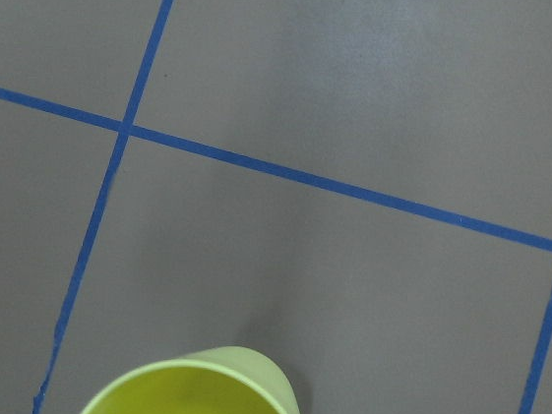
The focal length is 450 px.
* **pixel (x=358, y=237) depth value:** 15.7 inches.
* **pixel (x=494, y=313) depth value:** 15.3 inches.
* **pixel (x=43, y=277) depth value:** 16.0 inches.
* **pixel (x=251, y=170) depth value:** 16.0 inches.
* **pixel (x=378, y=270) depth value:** 15.6 inches.
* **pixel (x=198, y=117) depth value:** 16.2 inches.
